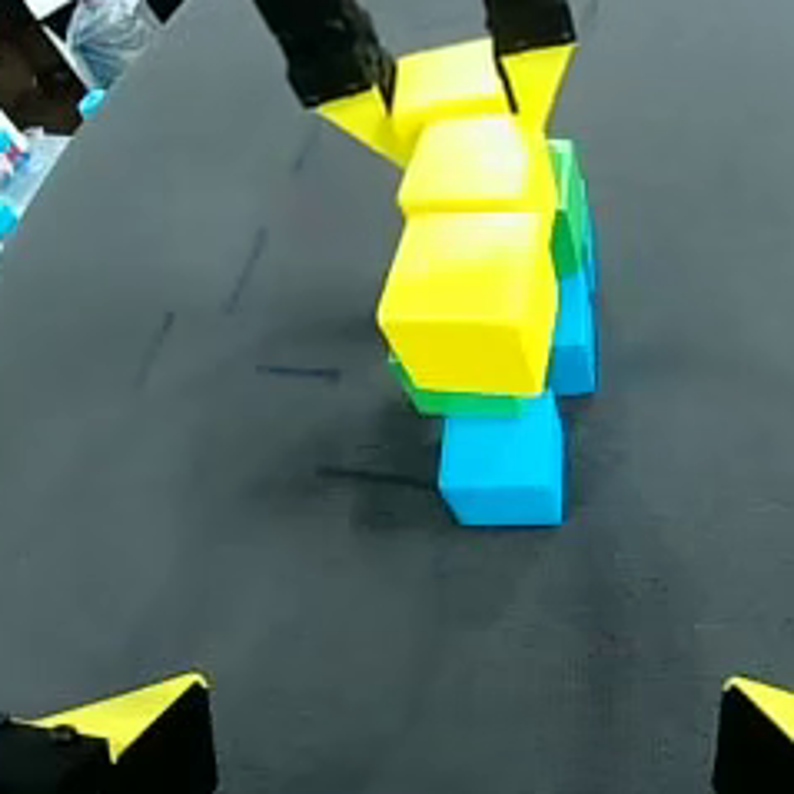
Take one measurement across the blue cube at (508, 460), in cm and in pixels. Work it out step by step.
Physical span ≈ 3.2 cm
Edges: (443, 460), (563, 460)
Apparent span = 563 − 443 = 120 px
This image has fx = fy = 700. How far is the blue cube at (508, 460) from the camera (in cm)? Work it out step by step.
Distance = focal length × physical span ÷ apparent span = 700 × 3.2 ÷ 120 = 18.7 cm
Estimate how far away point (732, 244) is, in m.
0.236
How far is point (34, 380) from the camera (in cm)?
29.3
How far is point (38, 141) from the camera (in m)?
1.200
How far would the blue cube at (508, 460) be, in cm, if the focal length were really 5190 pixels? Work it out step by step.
Distance = focal length × physical span ÷ apparent span = 5190 × 3.2 ÷ 120 = 138.4 cm
